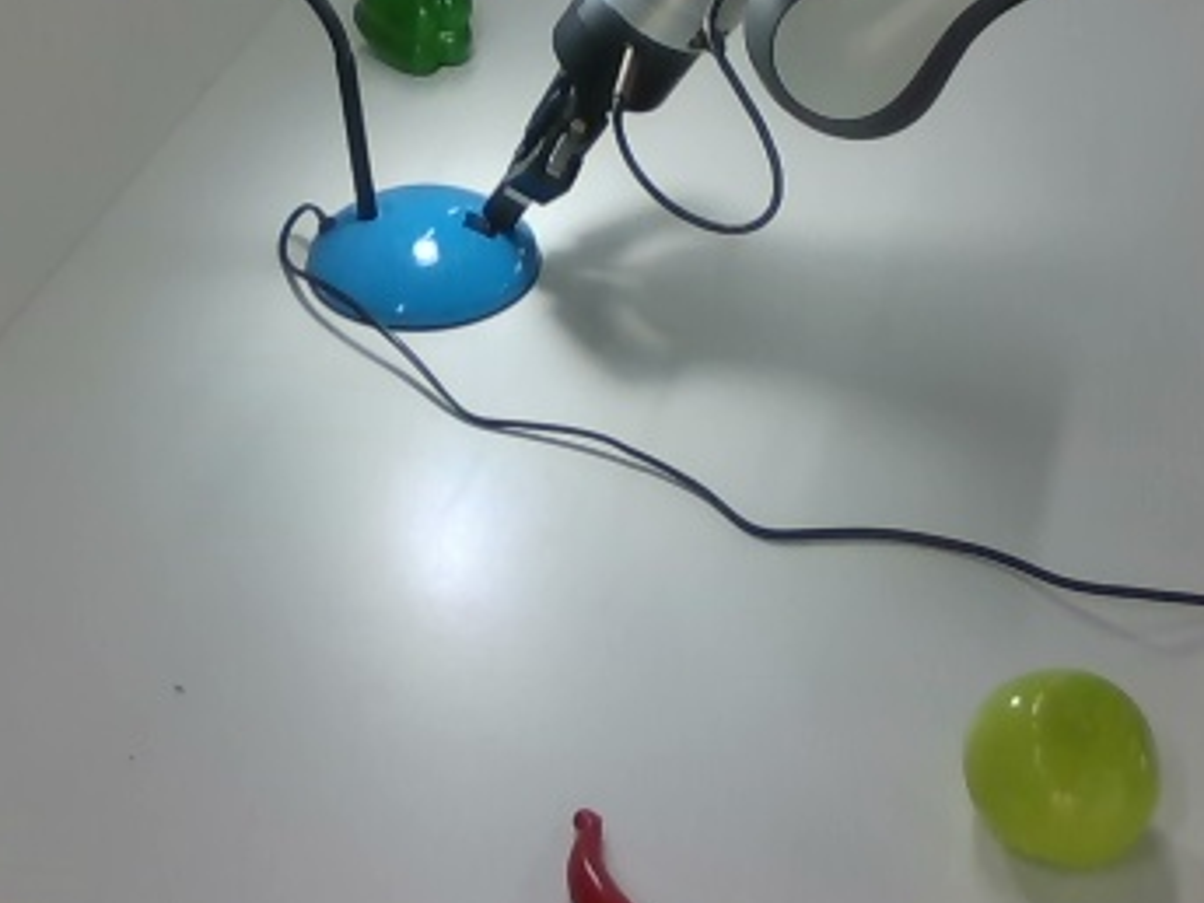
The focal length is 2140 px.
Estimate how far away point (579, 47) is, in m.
1.141
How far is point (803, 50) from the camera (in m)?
0.985
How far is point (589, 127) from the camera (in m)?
1.161
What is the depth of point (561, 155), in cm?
116.2
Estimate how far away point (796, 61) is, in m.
0.989
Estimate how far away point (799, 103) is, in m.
1.004
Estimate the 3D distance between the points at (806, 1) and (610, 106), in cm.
19.2
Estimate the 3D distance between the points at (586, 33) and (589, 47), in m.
0.008
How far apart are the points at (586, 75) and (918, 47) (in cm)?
22.4
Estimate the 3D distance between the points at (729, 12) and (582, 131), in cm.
11.0
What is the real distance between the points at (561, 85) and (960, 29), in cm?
29.0
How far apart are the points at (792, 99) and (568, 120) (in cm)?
18.1
